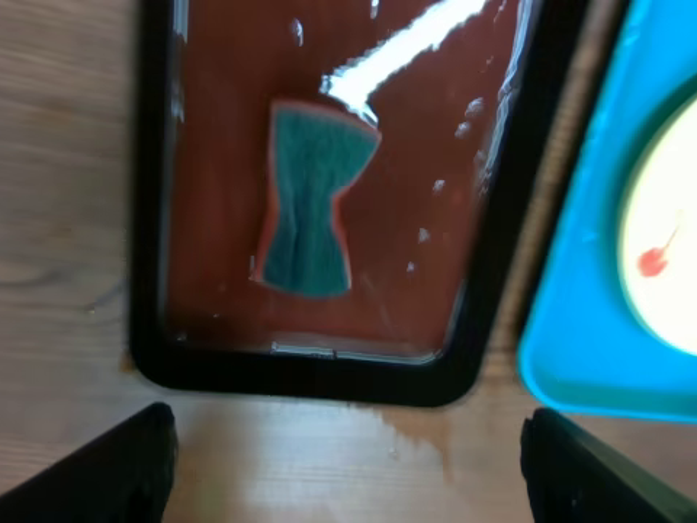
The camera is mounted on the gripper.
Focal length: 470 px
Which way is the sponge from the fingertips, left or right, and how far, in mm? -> 13 mm left, roughly.
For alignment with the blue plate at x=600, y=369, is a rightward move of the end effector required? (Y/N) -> Y
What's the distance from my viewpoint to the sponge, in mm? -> Its depth is about 224 mm.
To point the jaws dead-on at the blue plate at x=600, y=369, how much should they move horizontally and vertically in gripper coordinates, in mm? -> The gripper should go 170 mm right and 134 mm down.
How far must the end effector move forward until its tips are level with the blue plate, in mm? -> Looks like 185 mm.
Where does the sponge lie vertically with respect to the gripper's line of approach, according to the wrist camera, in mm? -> Offset is 24 mm up.
